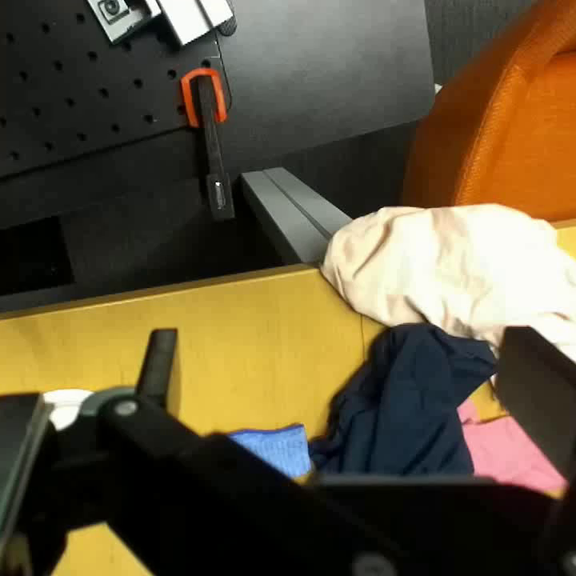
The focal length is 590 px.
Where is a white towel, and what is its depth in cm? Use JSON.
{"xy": [466, 269], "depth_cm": 64.9}
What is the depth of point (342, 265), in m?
0.655
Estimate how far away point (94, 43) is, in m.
0.430
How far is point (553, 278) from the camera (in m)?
0.649
